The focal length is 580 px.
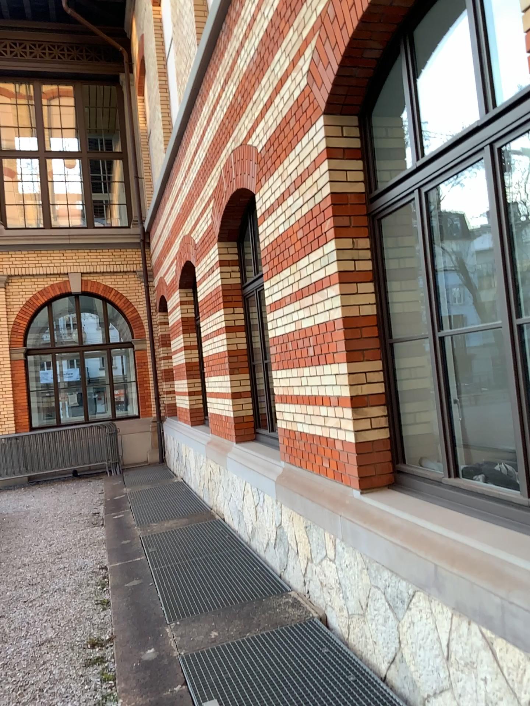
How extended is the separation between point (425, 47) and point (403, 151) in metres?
0.66

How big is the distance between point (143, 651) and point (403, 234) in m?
3.14

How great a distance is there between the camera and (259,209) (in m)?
4.93

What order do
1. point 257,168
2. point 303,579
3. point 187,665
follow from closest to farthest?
1. point 187,665
2. point 303,579
3. point 257,168

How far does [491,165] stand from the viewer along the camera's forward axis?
258 cm

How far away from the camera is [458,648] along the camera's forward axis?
2441 millimetres

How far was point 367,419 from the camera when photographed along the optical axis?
11.7ft

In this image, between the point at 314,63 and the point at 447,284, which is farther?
the point at 314,63

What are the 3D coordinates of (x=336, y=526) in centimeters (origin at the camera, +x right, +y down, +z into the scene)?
(46, 114, 368)

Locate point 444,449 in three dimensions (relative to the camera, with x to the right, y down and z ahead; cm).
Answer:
(96, 56, 311)

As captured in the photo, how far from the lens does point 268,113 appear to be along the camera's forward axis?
453cm

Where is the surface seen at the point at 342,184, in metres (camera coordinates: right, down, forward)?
(0.49, -1.01, 3.67)

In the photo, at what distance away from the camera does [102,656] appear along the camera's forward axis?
12.4 ft

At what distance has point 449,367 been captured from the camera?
306cm

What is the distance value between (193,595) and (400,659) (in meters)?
2.01

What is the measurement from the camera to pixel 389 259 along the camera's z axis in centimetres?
380

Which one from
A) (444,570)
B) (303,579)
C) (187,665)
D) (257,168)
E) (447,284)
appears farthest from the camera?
(257,168)

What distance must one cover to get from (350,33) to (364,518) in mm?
2731

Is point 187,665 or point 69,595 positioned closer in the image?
point 187,665

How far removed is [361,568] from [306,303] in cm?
179

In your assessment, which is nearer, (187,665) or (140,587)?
(187,665)

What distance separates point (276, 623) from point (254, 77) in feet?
13.4

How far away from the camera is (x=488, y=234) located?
104 inches
